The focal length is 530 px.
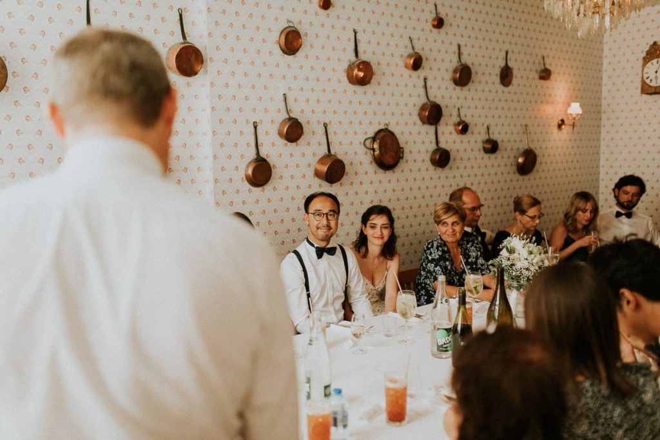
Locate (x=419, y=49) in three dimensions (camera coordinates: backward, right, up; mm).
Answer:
(-4410, 749, 1433)

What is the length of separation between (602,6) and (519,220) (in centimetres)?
194

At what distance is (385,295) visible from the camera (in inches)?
150

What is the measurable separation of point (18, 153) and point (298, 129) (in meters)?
1.71

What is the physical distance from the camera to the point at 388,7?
13.7 ft

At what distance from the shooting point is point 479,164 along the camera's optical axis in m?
5.02

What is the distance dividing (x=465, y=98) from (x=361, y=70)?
131cm

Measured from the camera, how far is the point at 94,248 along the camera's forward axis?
31.0 inches

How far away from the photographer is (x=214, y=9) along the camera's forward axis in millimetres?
3301

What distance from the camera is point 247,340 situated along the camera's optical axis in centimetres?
84

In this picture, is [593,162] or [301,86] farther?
[593,162]

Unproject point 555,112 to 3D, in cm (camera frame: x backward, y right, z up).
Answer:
(-575, 247, 118)

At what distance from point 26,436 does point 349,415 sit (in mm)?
1088

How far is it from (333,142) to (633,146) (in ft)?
13.2

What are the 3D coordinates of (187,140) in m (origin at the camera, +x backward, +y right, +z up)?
(-3.35, -0.90, 0.51)

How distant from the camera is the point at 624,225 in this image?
514 centimetres

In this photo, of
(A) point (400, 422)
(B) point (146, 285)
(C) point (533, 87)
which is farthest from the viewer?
(C) point (533, 87)

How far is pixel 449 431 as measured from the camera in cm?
146

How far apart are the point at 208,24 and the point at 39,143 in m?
1.23

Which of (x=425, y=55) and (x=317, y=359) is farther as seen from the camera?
(x=425, y=55)

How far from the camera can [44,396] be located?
799mm

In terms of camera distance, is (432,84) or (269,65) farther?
(432,84)

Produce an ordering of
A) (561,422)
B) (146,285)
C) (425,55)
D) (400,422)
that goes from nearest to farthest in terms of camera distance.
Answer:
(146,285) → (561,422) → (400,422) → (425,55)
